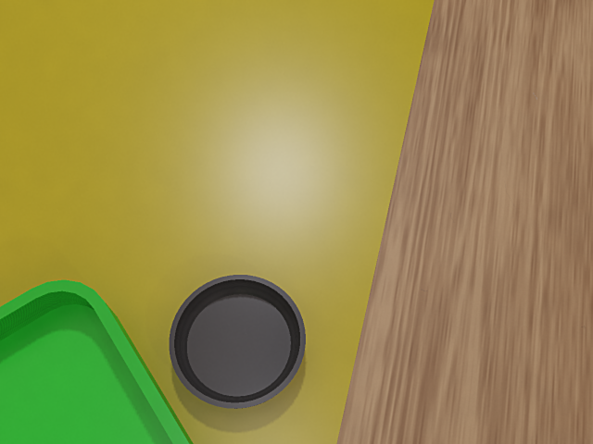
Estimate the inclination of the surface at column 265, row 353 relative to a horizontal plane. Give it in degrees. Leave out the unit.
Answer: 0
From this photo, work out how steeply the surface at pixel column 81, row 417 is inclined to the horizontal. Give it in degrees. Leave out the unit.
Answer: 0
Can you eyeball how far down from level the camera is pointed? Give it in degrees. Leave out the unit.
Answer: 64
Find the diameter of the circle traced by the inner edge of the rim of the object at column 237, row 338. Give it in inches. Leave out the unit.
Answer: 3
